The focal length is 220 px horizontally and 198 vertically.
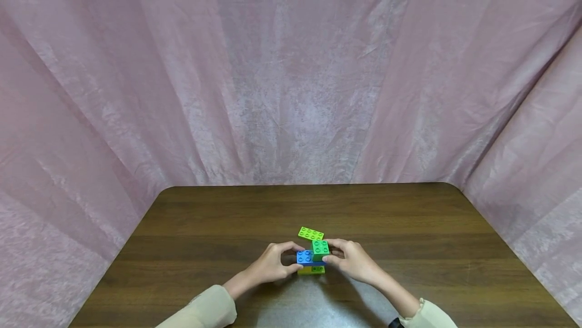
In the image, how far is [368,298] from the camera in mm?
468

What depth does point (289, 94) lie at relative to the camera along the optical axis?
1.716ft

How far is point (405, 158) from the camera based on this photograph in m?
0.675

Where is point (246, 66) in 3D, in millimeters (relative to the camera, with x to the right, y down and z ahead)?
(-101, -230, 473)

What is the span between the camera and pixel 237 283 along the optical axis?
0.405m

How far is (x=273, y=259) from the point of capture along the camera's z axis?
438 mm

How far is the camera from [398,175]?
2.402 feet

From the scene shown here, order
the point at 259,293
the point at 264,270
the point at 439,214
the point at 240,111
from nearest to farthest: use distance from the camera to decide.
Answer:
the point at 264,270, the point at 259,293, the point at 240,111, the point at 439,214

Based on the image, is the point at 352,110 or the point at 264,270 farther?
the point at 352,110

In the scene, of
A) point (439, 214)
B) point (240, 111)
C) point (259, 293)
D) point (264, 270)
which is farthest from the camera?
point (439, 214)

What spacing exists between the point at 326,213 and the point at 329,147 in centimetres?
22.0

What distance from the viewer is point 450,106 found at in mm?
511

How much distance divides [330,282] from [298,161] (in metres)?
0.363

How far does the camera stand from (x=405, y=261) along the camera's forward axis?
1.742ft

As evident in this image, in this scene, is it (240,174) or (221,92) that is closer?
(221,92)

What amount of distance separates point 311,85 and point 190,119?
1.077 ft

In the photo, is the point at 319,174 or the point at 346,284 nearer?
the point at 346,284

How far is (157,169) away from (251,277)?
505 mm

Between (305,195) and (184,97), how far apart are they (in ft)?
1.549

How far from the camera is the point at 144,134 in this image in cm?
61.3

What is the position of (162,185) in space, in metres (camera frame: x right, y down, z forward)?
(-0.448, 0.086, 0.745)

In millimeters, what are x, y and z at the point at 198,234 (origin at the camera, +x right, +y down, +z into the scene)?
(-266, 222, 611)

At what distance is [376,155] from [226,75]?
18.83 inches
